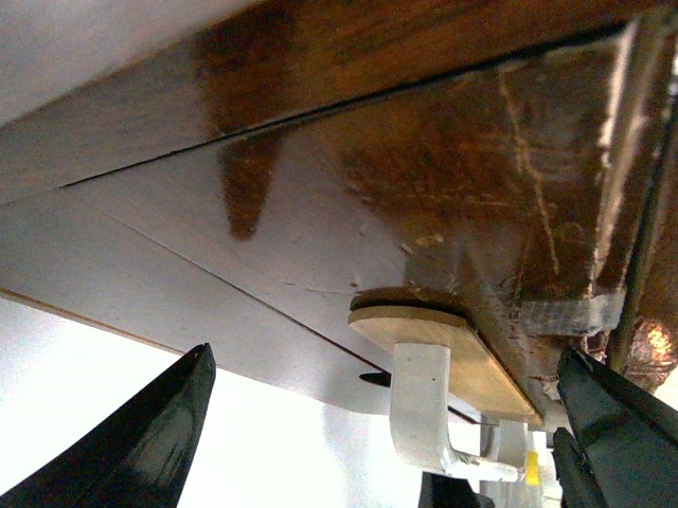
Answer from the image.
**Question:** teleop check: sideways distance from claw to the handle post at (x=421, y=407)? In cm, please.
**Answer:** Just about 1.1 cm right.

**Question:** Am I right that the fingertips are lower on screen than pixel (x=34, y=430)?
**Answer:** No.

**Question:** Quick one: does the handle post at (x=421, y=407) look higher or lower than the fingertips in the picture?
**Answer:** The handle post at (x=421, y=407) is lower in the picture.

